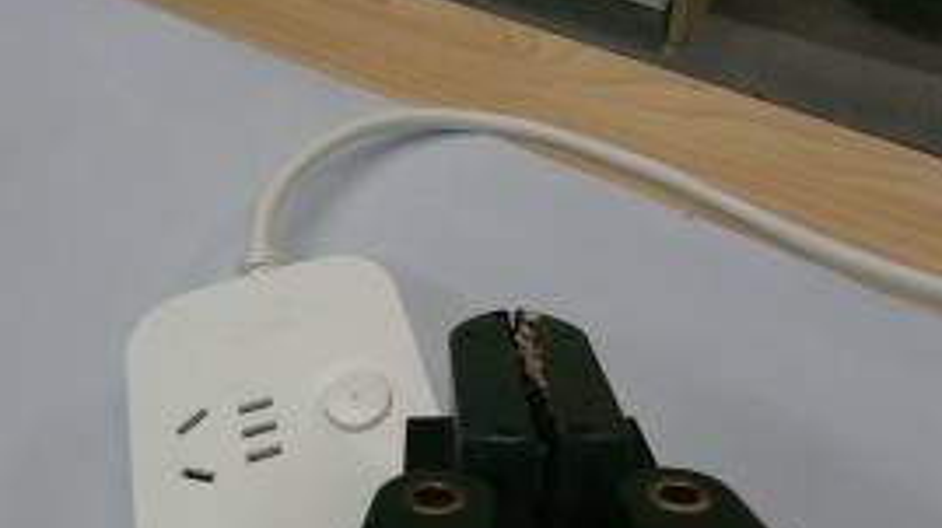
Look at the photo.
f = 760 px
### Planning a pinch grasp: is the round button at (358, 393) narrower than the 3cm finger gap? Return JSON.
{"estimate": true}

